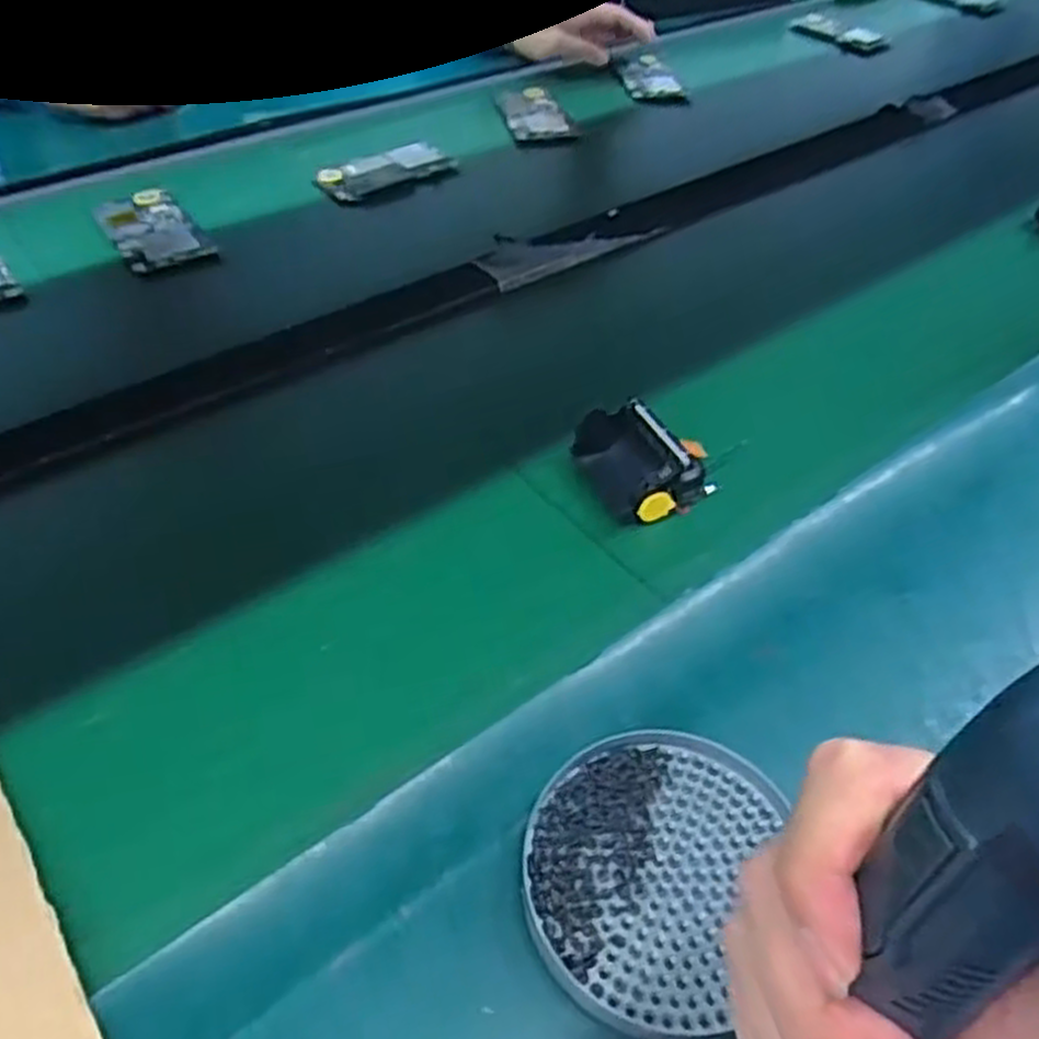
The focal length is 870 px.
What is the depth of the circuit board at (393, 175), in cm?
80.2
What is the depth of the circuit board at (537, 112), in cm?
90.7
